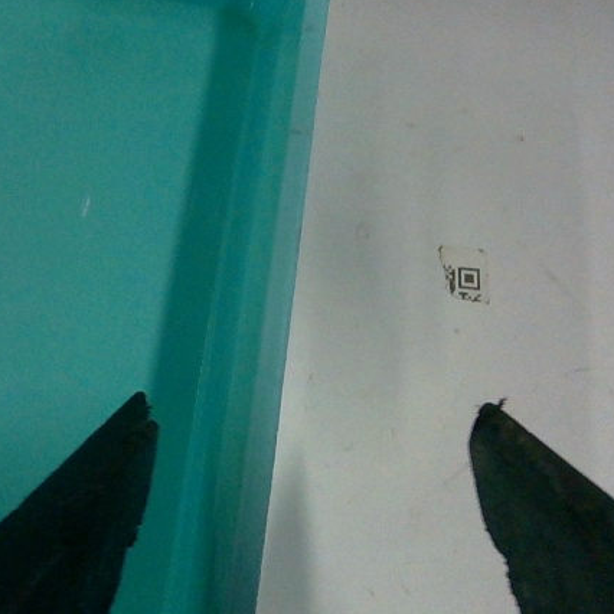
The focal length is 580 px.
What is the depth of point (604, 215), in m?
0.207
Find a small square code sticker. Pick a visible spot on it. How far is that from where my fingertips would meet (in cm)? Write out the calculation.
Where the fingertips would meet: at (310, 412), depth ~ 10.1 cm
Small square code sticker: at (466, 267), depth ~ 19.4 cm
Ahead = object depth - fingertip depth = 19.4 - 10.1 = 9.3 cm
Right of the fingertips ~ 6.0 cm
Down from the fingertips ~ -2.8 cm
Straight-line distance = sqrt(ahead**2 + right**2 + down**2) = sqrt(9.3**2 + 6.0**2 + (-2.8)**2) = 11.4 cm
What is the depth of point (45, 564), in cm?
6.5
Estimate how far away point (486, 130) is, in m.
0.212
